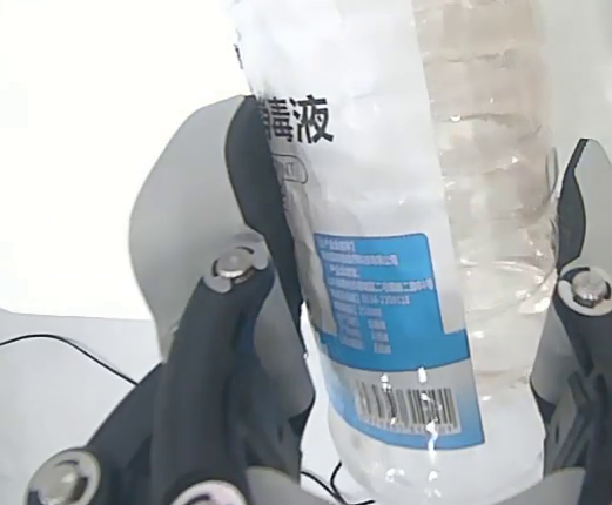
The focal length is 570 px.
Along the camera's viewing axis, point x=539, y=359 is 9 centimeters out.
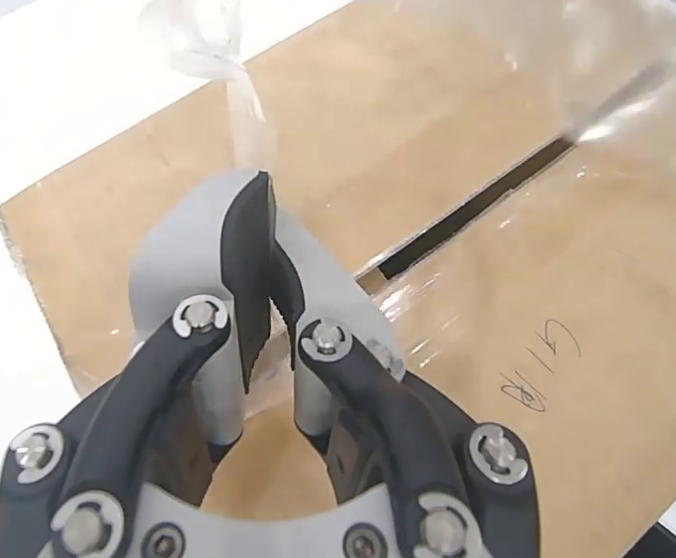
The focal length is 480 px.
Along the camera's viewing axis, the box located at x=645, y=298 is 20 centimeters out.
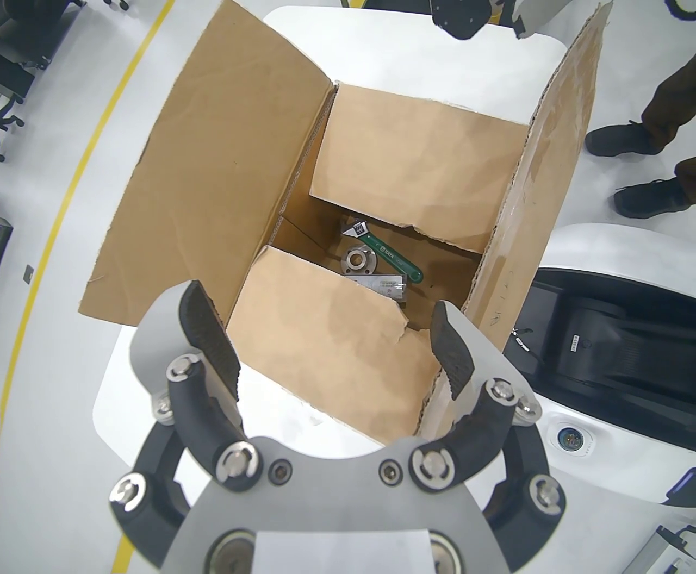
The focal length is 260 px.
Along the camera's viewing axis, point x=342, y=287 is 24 centimeters out.
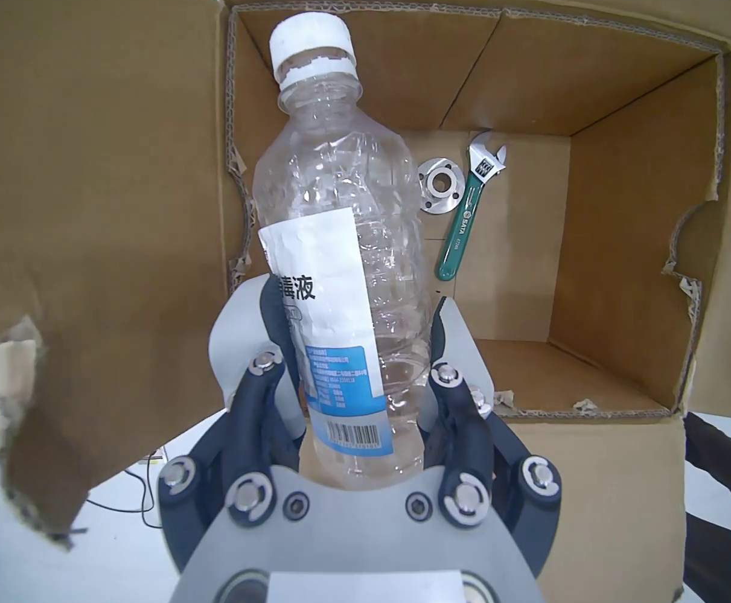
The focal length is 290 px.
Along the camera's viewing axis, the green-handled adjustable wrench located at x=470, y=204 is 30 centimeters out.
